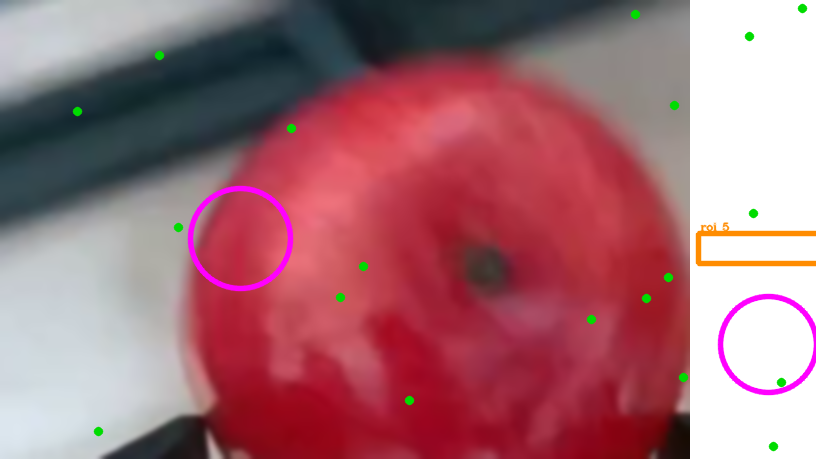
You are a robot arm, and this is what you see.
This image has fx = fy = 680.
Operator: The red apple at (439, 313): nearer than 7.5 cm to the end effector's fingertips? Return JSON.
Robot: {"answer": true}
